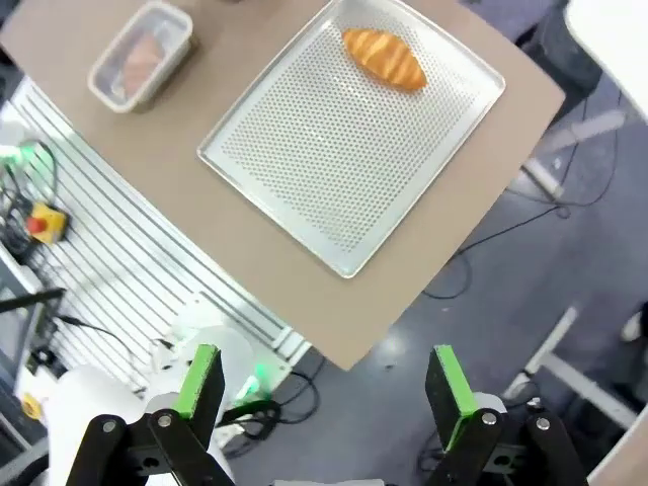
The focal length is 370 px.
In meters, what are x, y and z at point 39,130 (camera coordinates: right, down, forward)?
(-0.724, -0.306, 0.699)

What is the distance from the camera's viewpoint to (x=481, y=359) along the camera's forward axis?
144.6cm

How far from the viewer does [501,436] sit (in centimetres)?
8.7

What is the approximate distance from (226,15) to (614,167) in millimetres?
1744

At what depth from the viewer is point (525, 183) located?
1.375m

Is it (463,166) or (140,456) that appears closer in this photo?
(140,456)

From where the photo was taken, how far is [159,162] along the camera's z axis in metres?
0.550

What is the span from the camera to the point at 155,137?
0.547 metres

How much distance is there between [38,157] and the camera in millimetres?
697

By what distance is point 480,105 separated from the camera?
20.27 inches

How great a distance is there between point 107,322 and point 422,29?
2.814ft

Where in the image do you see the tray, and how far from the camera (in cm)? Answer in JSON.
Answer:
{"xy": [334, 152], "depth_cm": 53.4}

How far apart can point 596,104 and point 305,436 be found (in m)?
2.080

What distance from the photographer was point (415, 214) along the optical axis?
1.753ft

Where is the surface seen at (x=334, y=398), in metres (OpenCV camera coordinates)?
(0.042, 0.630, 1.491)

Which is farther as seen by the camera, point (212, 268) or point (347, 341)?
point (212, 268)

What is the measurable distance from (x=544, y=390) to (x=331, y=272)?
58.64 inches

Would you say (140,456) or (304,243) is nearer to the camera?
(140,456)
